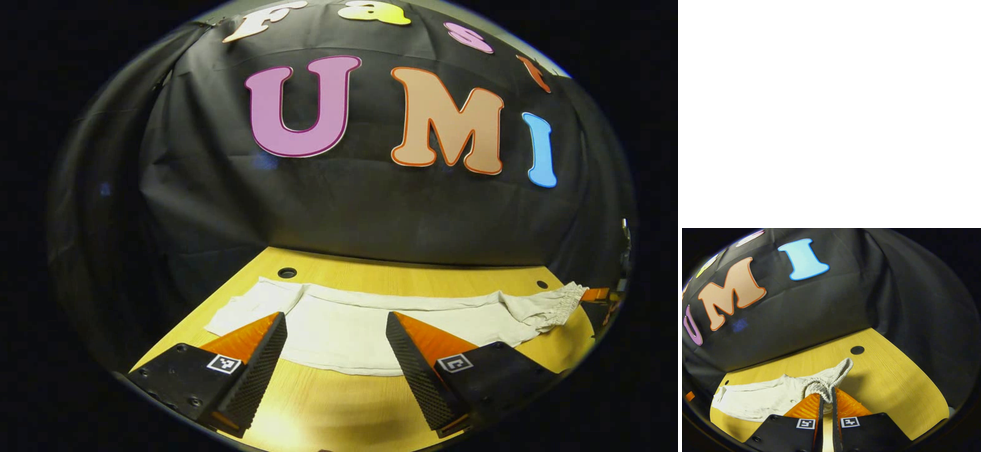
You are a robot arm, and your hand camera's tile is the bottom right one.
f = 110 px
Seen from the camera, the spot at pixel [880, 357] lies at a depth of 341 mm.
The distance from the camera to the spot at pixel [863, 283] exceeds that to the spot at pixel [886, 403] by 194 mm.
The spot at pixel [744, 308] has a depth from the camera of 319 mm.
The camera is separated from the spot at pixel [841, 285] by 376 mm.
The real-world distance between the spot at pixel [837, 334] and the spot at pixel [863, 283] is approximately 291 mm.
The spot at pixel [744, 308] and the spot at pixel [880, 357] sit about 584 mm from each other.
In terms of distance to the camera, between the spot at pixel [891, 411] and the spot at pixel [837, 334] the larger belongs to the spot at pixel [837, 334].
